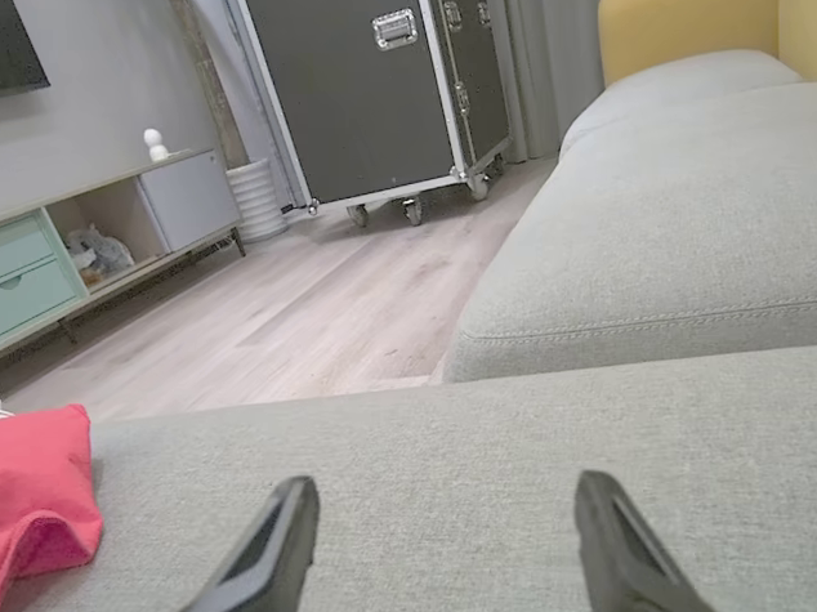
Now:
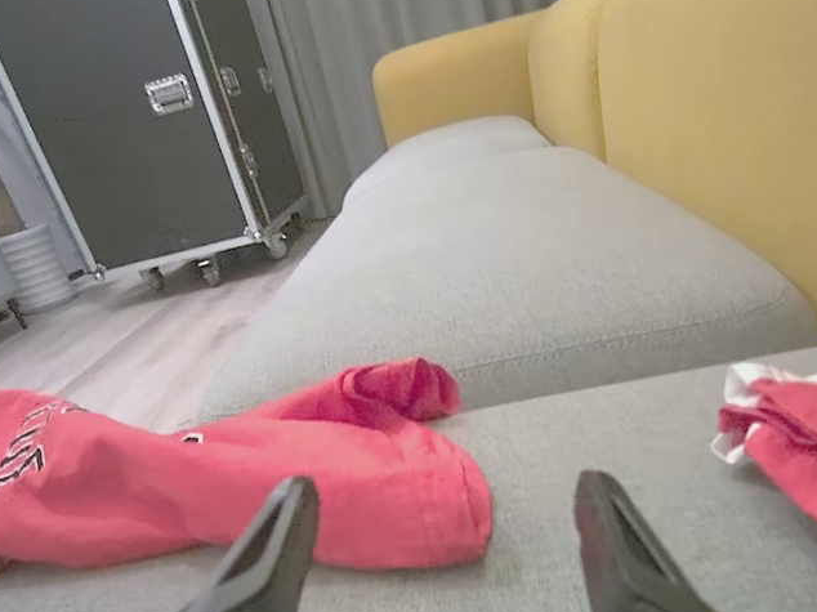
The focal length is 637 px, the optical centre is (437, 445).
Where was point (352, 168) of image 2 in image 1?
[561, 108]
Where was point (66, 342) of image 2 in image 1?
[280, 270]
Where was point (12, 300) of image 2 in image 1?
[234, 229]
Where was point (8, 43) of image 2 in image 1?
out of view
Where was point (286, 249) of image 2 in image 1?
[487, 190]
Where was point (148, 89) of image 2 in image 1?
[375, 24]
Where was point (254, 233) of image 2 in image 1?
[459, 173]
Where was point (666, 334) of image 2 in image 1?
out of view
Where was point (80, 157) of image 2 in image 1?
[306, 93]
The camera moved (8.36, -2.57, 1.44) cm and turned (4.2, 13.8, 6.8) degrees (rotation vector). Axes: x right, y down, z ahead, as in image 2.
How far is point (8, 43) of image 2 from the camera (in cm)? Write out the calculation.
Same point in image 1: out of view, so can't triangulate
Depth ≈ 212.7 cm
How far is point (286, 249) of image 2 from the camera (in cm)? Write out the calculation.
Same point in image 1: (487, 190)
Lens distortion: small
With the camera's turn undone = (487, 190) rotated by (-4.2, -13.8, -6.8) degrees = (306, 244)
Shift in x = 306 - 286 = 20 px
Pixels from centre = 306 - 437 = -131 px
Depth = (focal length · move right - pixels from centre · move ahead) / shift = (637 · 8.36 - (-131) · 1.44) / 20 = (5325.32 - (-188.64)) / 20 = 5513.96 / 20 = 275.7 cm
